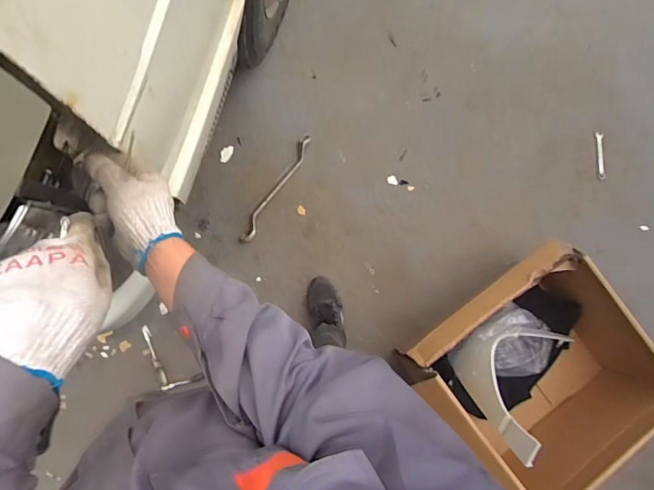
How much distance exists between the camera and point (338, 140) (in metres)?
1.445

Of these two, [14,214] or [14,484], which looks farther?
[14,214]

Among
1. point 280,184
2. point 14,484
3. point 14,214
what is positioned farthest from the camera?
point 280,184

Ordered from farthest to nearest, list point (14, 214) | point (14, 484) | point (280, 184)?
point (280, 184), point (14, 214), point (14, 484)

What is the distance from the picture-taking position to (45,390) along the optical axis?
12.31 inches

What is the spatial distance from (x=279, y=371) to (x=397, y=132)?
1.224 meters

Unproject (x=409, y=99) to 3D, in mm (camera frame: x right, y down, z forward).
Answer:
(285, -505, 1505)

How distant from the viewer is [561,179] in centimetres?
151.9

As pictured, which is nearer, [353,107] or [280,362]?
[280,362]

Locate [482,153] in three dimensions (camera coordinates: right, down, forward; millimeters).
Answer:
(589, -347, 1638)

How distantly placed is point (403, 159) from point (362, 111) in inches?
8.50

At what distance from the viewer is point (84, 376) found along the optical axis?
127.6cm

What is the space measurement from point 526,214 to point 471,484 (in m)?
1.557

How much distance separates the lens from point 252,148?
140.4 cm

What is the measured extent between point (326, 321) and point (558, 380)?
833 mm

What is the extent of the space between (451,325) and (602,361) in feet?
2.153

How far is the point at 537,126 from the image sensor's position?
1492 millimetres

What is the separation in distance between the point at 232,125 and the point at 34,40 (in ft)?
3.728

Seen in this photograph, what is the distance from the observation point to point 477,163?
1.652 metres

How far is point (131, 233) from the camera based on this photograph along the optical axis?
0.440m

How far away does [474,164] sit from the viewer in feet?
5.435

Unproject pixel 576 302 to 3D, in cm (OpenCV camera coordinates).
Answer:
(78.4, 18.1, 136.0)

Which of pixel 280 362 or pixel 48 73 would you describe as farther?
pixel 280 362
